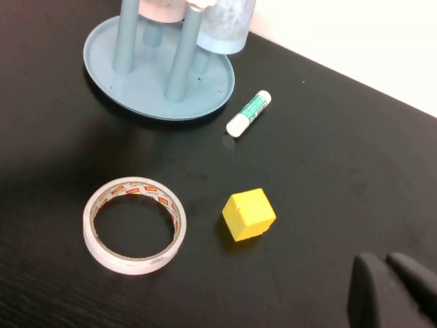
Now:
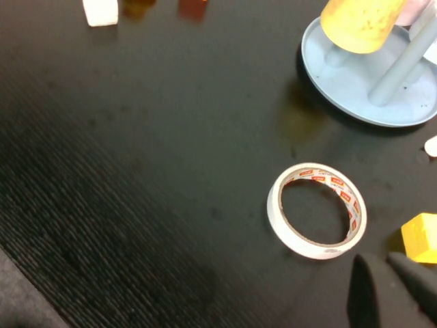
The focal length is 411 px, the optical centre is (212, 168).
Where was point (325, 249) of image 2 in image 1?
[151, 261]
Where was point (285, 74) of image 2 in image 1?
[75, 93]
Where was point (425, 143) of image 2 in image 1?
[226, 126]
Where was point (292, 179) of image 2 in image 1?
[105, 200]
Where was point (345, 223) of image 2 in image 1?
[171, 226]
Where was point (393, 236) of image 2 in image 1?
[219, 222]
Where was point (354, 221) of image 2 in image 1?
[176, 222]
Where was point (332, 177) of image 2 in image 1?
[144, 186]
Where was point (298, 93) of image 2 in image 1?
[93, 110]
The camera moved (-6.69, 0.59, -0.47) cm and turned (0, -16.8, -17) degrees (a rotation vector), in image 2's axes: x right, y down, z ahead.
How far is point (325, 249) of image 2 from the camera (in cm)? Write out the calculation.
Match in image 1: (151, 261)
Lens distortion: small
Without the rotation = (151, 261) rotated by (0, 16.8, 17) degrees = (246, 256)
Shift in x = 246 - 325 = -79 px
Pixels from centre = 246 - 212 = 34 px
Depth = (focal length × move right - pixels from centre × move ahead) / shift = (411 × (-6.69) - 34 × (-0.47)) / (-79) = (-2749.59 - (-15.98)) / (-79) = -2733.61 / (-79) = 34.6 cm
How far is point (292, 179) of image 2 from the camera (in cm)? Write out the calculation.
Match in image 1: (105, 200)
Lens distortion: small
Without the rotation = (105, 200) rotated by (0, 16.8, 17) degrees = (222, 185)
Shift in x = 222 - 292 = -70 px
Pixels from centre = 222 - 212 = 10 px
Depth = (focal length × move right - pixels from centre × move ahead) / shift = (411 × (-6.69) - 10 × (-0.47)) / (-70) = (-2749.59 - (-4.7)) / (-70) = -2744.89 / (-70) = 39.2 cm
